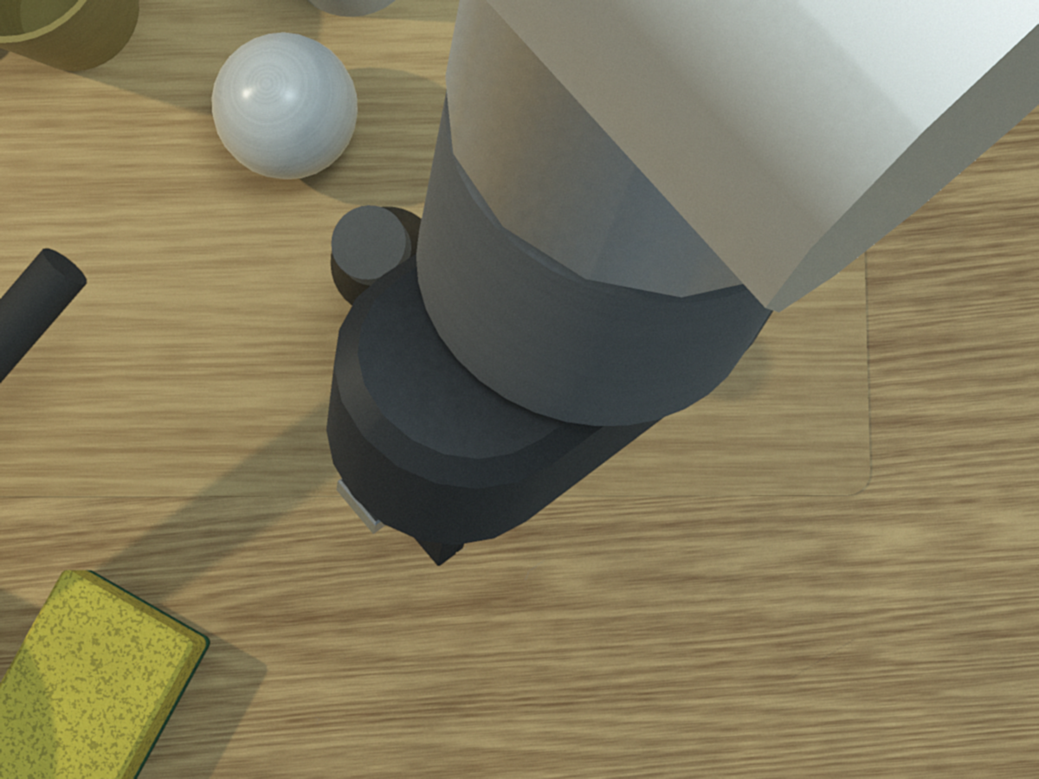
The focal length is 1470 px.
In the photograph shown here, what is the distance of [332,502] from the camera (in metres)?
0.69

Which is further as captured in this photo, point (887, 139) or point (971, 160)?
point (971, 160)

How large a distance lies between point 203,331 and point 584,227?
0.51 m

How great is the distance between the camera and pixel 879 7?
151 mm

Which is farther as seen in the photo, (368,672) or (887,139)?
(368,672)

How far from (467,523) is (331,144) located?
0.40 m

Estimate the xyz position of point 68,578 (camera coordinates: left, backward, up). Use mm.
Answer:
(205, -672, -86)

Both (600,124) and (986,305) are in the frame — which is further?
(986,305)

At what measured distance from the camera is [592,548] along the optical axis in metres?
0.68

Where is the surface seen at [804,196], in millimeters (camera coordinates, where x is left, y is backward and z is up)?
(-32, -165, 22)

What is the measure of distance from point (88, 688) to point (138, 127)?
0.27 m

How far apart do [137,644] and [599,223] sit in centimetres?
49.6

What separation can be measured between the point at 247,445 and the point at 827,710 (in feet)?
0.97

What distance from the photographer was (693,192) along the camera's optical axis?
183mm

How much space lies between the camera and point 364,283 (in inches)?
23.34

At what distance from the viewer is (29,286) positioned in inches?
23.28

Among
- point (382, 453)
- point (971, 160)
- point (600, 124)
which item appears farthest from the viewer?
point (382, 453)

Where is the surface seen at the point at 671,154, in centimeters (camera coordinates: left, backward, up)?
(-1.9, -18.1, 2.9)

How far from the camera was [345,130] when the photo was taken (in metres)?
0.67

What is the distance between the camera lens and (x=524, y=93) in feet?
0.71

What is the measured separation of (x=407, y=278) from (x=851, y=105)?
0.501 feet

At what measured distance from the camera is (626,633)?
0.67m

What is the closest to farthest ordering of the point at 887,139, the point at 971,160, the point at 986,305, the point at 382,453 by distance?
the point at 887,139
the point at 971,160
the point at 382,453
the point at 986,305
